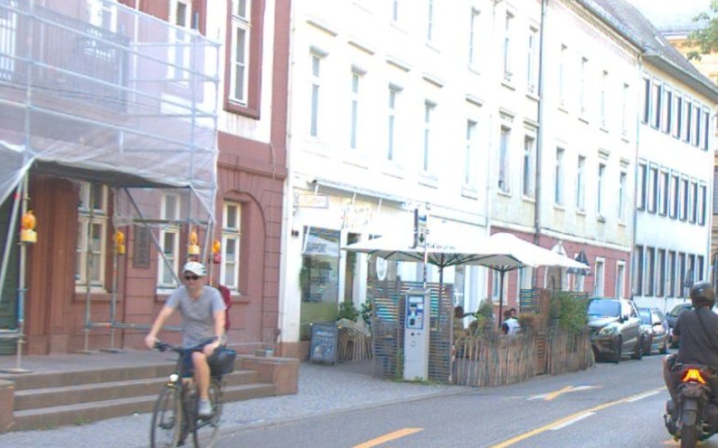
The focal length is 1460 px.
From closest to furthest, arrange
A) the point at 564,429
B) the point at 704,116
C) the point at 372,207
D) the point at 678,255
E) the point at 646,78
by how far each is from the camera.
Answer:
1. the point at 564,429
2. the point at 372,207
3. the point at 646,78
4. the point at 678,255
5. the point at 704,116

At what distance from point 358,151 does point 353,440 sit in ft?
59.2

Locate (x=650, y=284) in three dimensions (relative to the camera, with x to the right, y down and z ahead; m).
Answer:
(12.73, 2.48, 62.93)

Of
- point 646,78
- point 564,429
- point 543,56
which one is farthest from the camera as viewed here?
point 646,78

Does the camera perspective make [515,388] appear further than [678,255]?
No

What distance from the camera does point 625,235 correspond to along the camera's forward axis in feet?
193

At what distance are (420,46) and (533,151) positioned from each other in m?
11.6

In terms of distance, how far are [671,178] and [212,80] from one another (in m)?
46.5

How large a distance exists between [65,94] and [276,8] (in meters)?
11.6

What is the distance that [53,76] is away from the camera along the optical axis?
1758 cm

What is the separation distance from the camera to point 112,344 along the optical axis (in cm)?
2264

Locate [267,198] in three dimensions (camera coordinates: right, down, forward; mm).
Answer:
(-1759, -464, 28432)

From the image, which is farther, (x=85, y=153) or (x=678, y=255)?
(x=678, y=255)

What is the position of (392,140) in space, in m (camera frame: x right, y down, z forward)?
(0.85, -1.95, 36.15)

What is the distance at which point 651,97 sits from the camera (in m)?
62.0

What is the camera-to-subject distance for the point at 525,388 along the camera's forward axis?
86.9 ft

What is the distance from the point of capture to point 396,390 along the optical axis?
24.8 meters

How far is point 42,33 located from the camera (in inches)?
685

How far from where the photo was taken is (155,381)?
19317 millimetres

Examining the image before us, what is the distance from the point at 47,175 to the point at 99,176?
82 cm

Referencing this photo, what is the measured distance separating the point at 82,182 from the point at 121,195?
1.20 metres

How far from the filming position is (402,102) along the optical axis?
3619cm

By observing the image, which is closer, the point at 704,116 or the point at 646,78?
the point at 646,78
